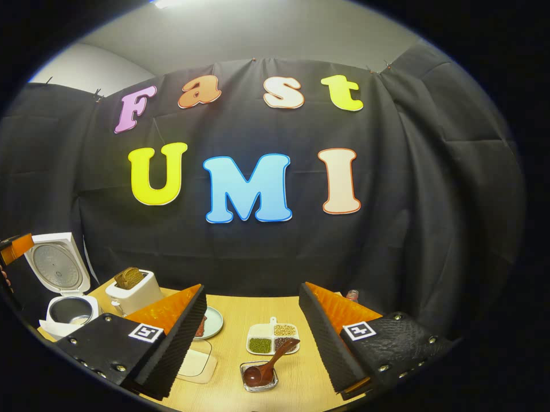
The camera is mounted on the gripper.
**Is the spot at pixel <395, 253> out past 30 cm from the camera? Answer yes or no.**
Yes

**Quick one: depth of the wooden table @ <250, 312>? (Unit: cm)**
56.7 cm

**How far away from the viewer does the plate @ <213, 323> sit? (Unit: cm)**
47.5 cm

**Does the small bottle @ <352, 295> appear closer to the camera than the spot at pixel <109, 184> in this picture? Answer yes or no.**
Yes

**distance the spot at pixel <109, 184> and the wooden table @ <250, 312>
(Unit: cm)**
94.2 cm

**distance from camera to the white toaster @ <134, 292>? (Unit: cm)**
40.2 cm

